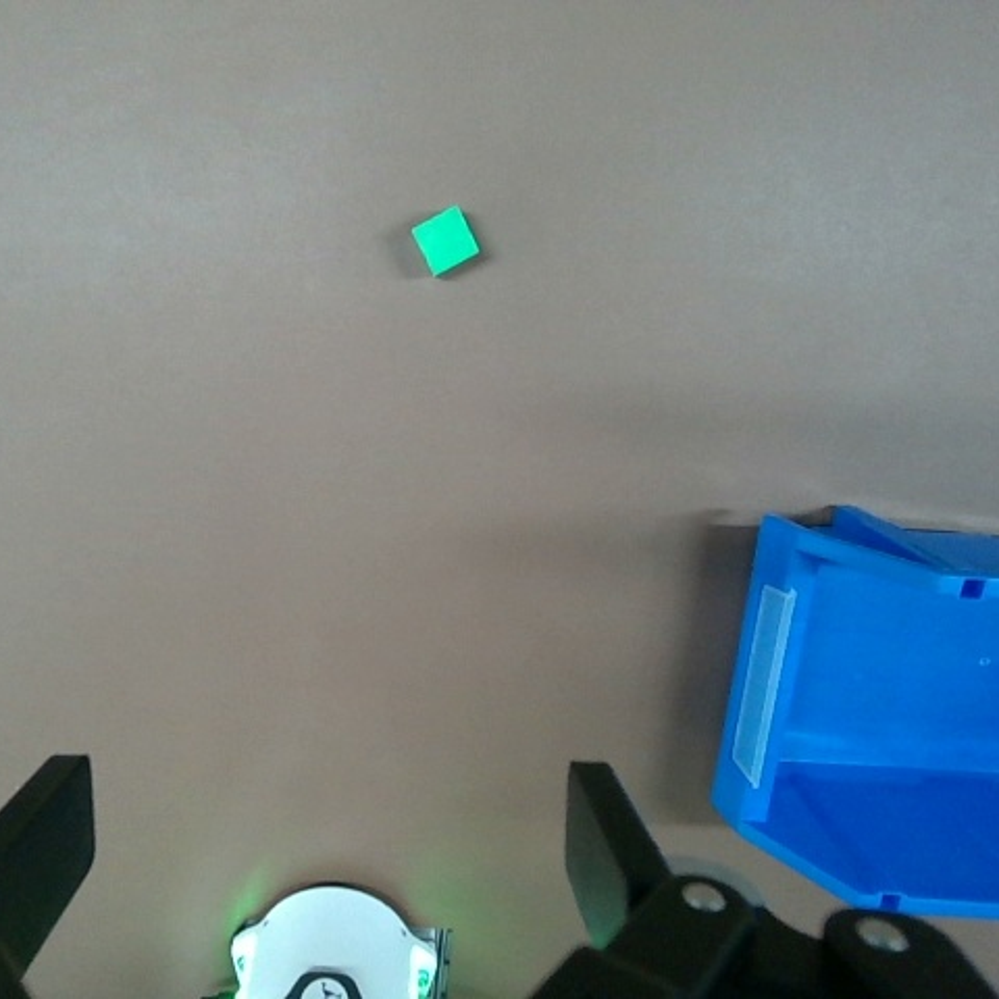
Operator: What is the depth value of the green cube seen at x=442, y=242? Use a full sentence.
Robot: From where the picture was taken, the green cube seen at x=442, y=242 is about 54.1 cm away.
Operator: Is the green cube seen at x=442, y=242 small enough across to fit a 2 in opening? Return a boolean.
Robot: True
